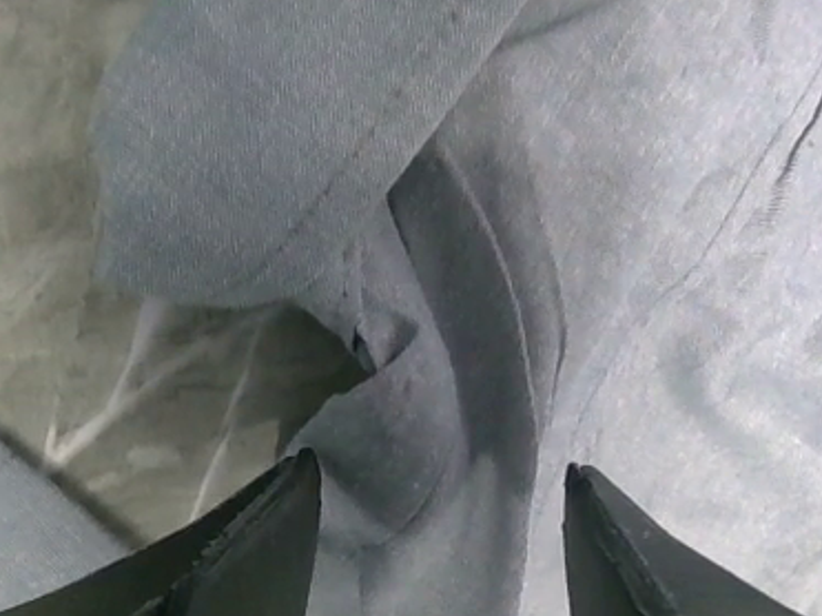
Prompt: Along the tool's pointing axis, how far past the tip is the grey cloth @ column 783, row 224 in cm?
Response: 6.6 centimeters

Prompt: left or right for the grey cloth @ column 783, row 224
Response: right

